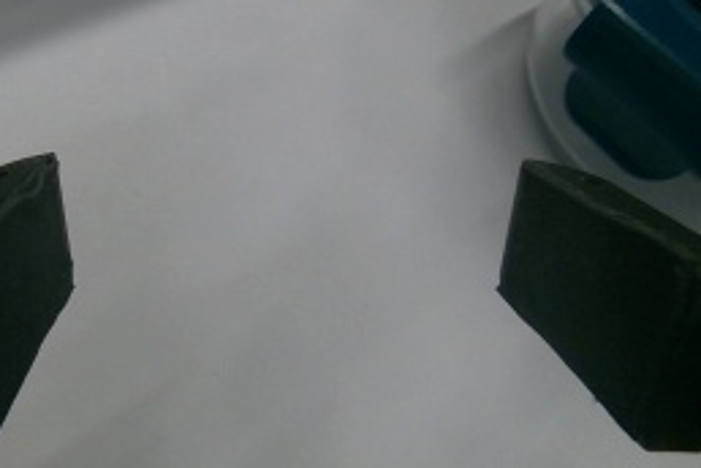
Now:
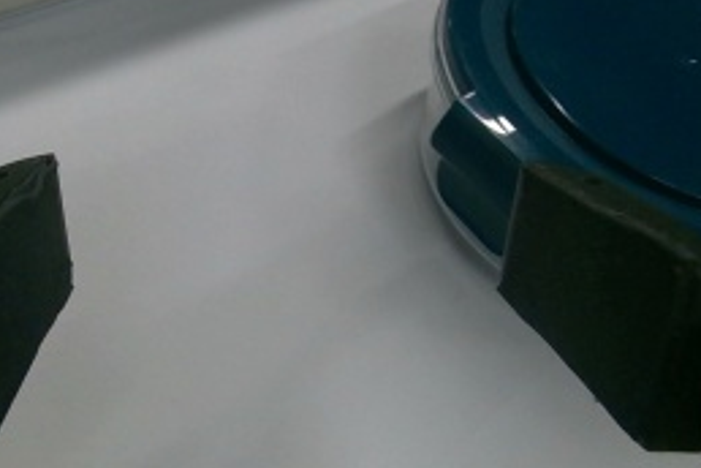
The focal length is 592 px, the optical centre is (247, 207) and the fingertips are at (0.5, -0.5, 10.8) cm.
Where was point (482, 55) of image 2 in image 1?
out of view
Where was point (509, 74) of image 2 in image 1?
out of view
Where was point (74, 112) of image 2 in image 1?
[100, 58]
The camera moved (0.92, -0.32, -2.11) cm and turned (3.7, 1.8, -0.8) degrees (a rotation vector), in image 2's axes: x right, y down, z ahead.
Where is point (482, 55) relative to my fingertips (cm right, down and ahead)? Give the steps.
In image 1: out of view, so can't triangulate
Estimated depth ≈ 17.0 cm
Right of the camera = (x − centre x) × depth / focal length = (482 − 247) × 17.0 / 592 = 6.7 cm
Down from the camera = (y − centre y) × depth / focal length = (55 − 207) × 17.0 / 592 = -4.4 cm
From the fingertips = (right, down, depth) − fingertips = (6.7, -4.4, 17.0) − (0.5, -0.5, 10.8) = (6.2, -3.9, 6.2) cm
Would closing now pinch that exact spot? no
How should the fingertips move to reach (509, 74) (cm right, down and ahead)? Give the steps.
In image 1: out of view, so can't triangulate
Estimated depth ≈ 16.9 cm
Right of the camera = (x − centre x) × depth / focal length = (509 − 247) × 16.9 / 592 = 7.5 cm
Down from the camera = (y − centre y) × depth / focal length = (74 − 207) × 16.9 / 592 = -3.8 cm
From the fingertips = (right, down, depth) − fingertips = (7.5, -3.8, 16.9) − (0.5, -0.5, 10.8) = (7.0, -3.3, 6.1) cm
Would closing now pinch that exact spot? no
